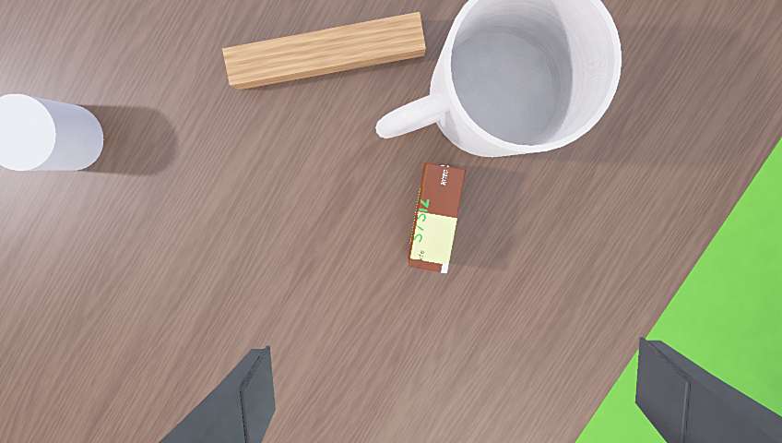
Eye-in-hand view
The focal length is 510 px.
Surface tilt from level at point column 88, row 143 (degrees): 90°
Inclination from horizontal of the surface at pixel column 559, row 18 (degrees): 90°
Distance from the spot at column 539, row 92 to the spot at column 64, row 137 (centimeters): 28 cm
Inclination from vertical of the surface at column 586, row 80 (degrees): 0°
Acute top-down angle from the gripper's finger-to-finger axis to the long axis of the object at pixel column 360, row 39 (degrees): 8°
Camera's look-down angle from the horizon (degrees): 84°
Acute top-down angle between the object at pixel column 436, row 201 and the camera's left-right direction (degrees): 80°
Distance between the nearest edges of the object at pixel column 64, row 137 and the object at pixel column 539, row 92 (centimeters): 18 cm
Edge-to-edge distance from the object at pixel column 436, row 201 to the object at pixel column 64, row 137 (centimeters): 20 cm
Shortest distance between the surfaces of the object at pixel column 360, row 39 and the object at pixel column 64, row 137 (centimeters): 9 cm
